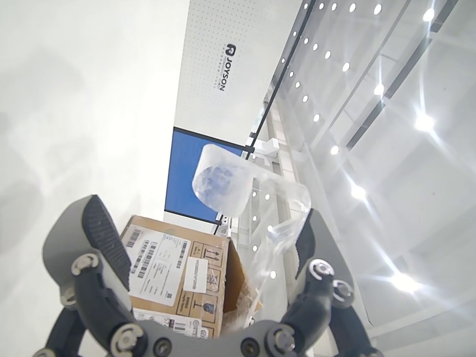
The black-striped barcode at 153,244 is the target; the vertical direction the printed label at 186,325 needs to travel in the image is up.
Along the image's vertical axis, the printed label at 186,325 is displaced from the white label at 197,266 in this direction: down.
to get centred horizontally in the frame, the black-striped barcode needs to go right.
